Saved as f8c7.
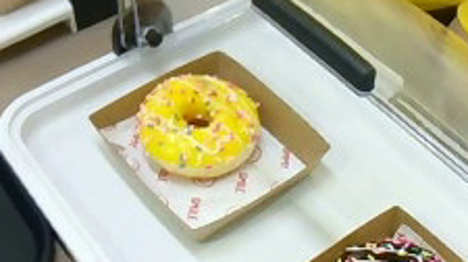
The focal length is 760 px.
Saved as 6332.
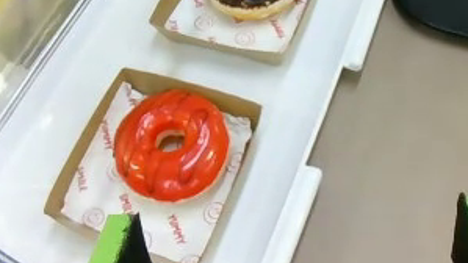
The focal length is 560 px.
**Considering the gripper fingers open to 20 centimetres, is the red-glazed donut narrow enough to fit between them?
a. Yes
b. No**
a

